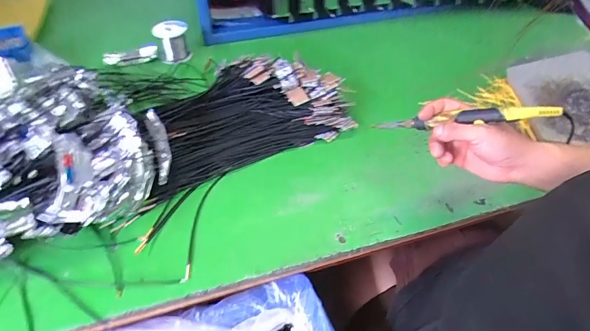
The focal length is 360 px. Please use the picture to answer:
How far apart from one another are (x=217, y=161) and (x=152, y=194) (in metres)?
0.099

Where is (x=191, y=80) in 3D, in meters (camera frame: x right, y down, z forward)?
(-0.197, -0.162, 0.686)

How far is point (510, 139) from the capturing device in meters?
0.385

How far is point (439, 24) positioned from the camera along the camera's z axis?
86.5 cm

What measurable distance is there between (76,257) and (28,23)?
1152 mm

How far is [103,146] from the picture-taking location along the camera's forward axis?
0.447 metres

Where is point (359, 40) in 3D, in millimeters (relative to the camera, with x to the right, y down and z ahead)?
(155, -300, 865)

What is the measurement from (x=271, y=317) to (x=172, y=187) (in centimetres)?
21.5

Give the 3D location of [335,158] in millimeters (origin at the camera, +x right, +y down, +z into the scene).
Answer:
(59, -10, 526)

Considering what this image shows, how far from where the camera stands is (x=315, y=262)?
423 mm

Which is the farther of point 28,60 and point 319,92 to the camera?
point 28,60

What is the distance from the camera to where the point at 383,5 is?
0.802 metres

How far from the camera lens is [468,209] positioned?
47.3cm

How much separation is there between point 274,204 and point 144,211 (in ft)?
0.549

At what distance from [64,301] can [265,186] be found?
259 millimetres

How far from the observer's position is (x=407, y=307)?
43.0cm

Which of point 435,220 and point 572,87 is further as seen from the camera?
point 572,87

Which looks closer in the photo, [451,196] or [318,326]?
[318,326]

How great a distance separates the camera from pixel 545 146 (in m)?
0.389

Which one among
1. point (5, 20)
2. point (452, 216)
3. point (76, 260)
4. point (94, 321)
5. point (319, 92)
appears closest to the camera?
point (94, 321)

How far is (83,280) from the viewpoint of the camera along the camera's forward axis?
406mm

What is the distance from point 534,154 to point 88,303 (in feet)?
1.662

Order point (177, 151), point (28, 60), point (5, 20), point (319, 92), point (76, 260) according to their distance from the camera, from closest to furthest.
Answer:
point (76, 260), point (177, 151), point (319, 92), point (28, 60), point (5, 20)
